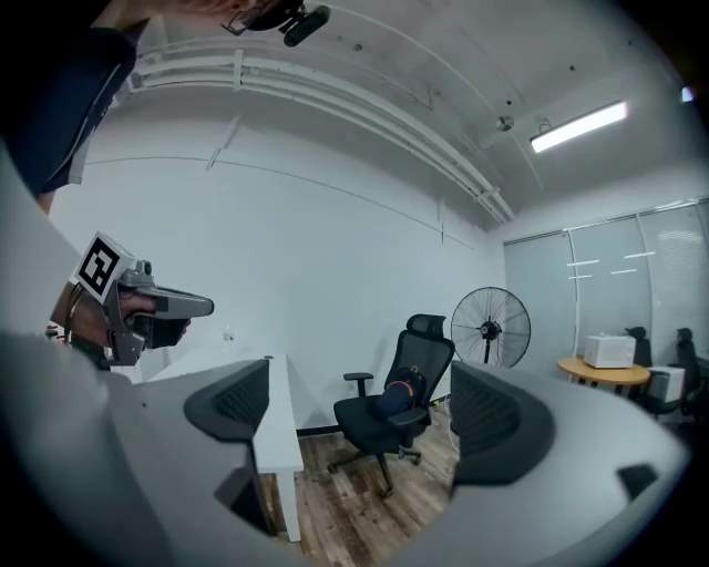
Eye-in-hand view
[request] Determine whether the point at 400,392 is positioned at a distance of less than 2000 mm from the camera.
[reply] yes
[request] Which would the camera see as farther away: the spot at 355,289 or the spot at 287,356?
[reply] the spot at 355,289
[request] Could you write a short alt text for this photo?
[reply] Fisheye gripper view of an office room
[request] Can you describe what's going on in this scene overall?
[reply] This is a wide fisheye view of a white-walled office room, with a gripper's dark jaws in the foreground. A person on the left holds a grey handheld device with a black-and-white marker on it. Beyond are a white table, office chairs, a fan, a round wooden table and frosted glass panels.
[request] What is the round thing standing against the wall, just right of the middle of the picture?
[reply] A large pedestal fan
